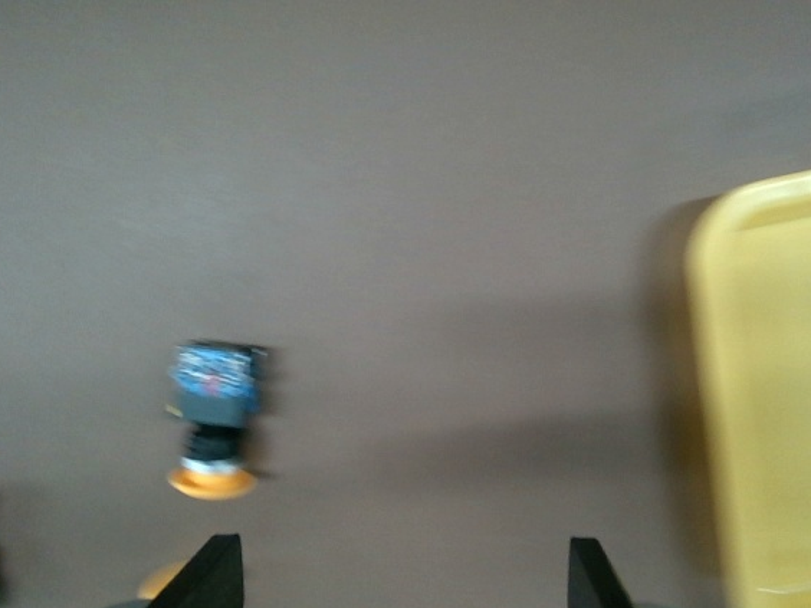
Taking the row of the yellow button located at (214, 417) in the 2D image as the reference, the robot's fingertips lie below it.
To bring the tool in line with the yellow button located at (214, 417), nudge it left.
